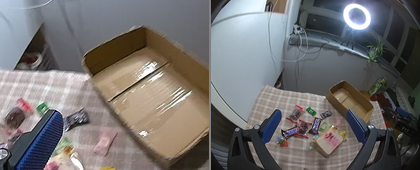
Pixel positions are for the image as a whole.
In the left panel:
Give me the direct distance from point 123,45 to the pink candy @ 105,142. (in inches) 8.2
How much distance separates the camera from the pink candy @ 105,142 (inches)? 13.0
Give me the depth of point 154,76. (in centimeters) 39.3
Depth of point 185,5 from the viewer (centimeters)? 62.9
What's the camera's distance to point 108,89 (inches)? 15.4
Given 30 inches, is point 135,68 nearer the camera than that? Yes
